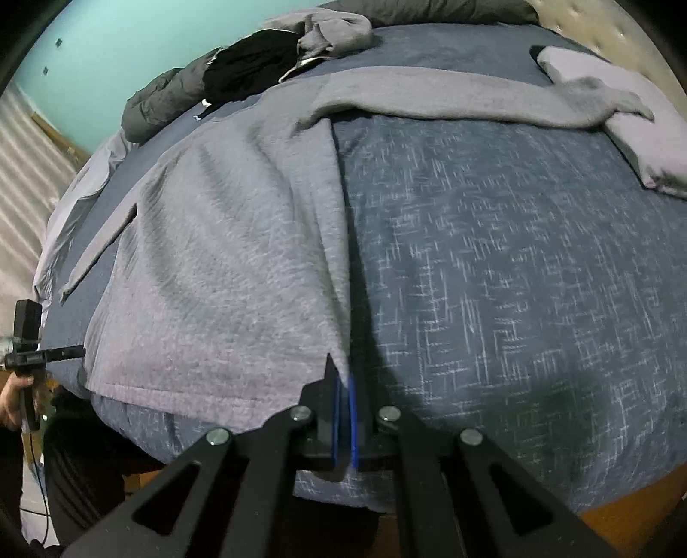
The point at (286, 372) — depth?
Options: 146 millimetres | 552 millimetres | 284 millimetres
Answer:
146 millimetres
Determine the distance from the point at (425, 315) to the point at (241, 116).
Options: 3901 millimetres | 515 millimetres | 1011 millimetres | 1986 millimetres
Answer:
515 millimetres
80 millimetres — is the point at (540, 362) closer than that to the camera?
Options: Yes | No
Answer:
No
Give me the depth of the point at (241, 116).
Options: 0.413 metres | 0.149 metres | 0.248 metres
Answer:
0.413 metres
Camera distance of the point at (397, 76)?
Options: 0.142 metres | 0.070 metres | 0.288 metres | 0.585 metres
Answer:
0.288 metres
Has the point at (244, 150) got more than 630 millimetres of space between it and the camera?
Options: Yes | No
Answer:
No
